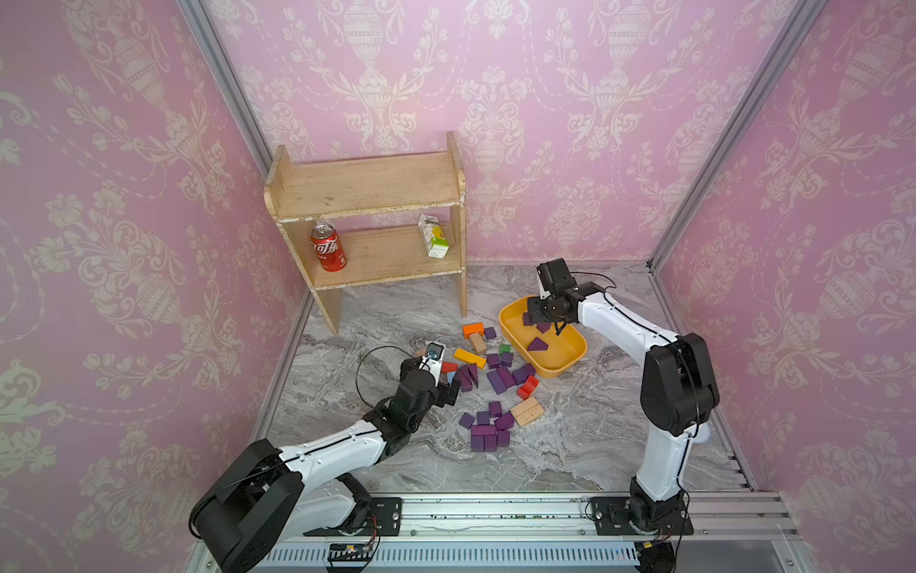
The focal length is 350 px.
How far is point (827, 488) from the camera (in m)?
0.679
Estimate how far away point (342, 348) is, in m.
1.020
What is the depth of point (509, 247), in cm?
121.5
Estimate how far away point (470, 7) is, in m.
0.714
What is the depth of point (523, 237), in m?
1.180
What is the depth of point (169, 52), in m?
0.660
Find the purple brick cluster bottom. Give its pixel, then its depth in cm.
(490, 433), 85.6 cm
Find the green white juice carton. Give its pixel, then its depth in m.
(433, 235), 0.924 m
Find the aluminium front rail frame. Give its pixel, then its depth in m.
(440, 535), 0.741 m
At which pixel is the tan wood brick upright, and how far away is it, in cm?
(480, 347), 99.3 cm
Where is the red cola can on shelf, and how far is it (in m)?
(325, 242), 0.839 m
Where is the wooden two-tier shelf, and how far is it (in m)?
(375, 255), 0.959 m
